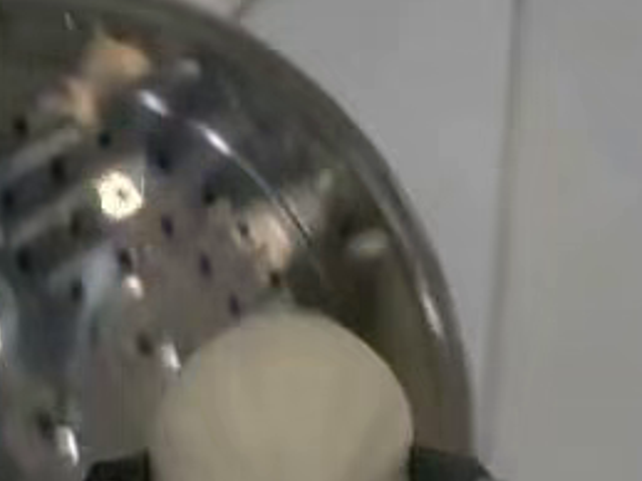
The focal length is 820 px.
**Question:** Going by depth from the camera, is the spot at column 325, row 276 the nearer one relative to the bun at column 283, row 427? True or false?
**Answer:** false

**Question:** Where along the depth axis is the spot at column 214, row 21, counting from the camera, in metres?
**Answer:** 0.299 m.

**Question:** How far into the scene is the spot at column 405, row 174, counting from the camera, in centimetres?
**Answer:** Depth: 60.4 cm.

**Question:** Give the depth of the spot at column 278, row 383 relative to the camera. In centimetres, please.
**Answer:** 22.4 cm from the camera.

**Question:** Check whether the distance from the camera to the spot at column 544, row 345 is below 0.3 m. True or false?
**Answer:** false

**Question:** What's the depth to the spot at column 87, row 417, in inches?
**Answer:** It's 12.3 in away.

